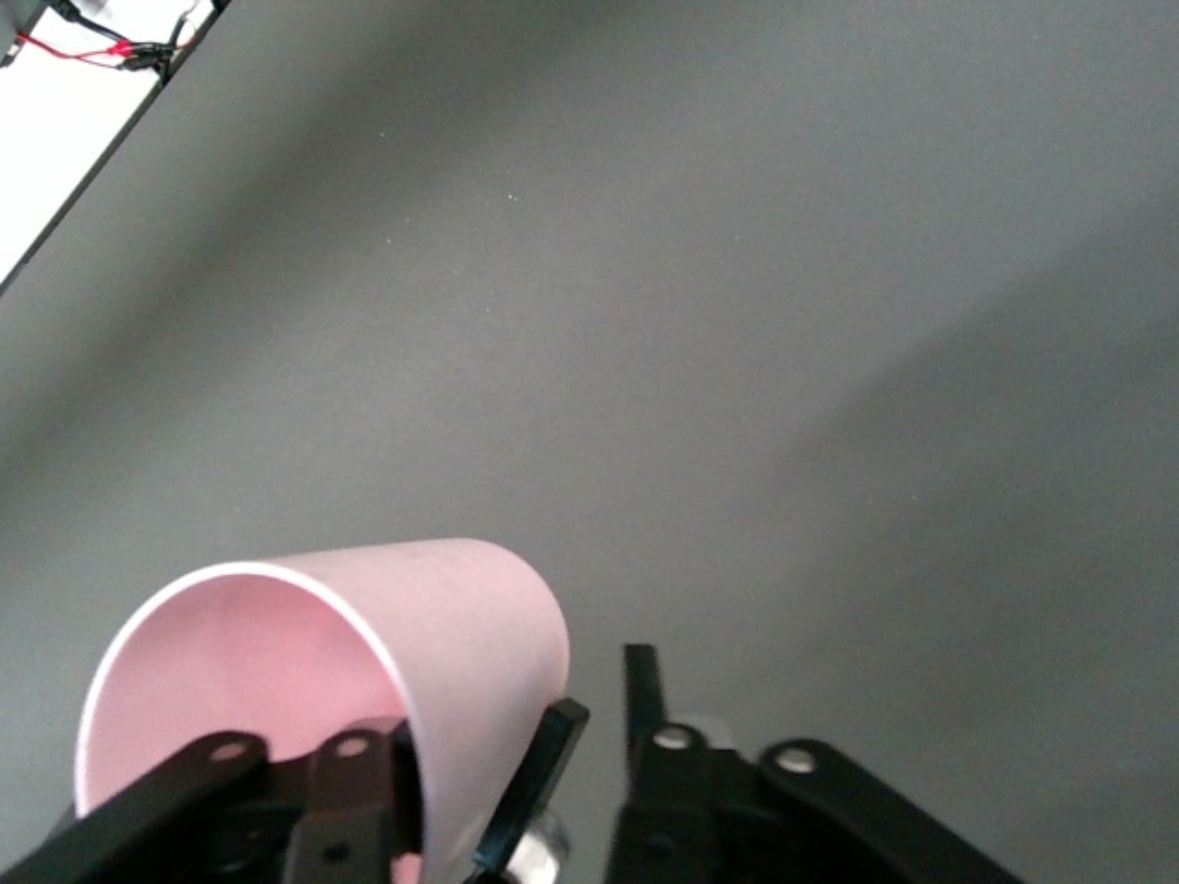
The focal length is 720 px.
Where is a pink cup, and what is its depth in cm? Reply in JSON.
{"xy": [435, 634], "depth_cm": 12.9}
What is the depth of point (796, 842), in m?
0.102
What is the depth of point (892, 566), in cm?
50.1
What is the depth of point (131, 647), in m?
0.145
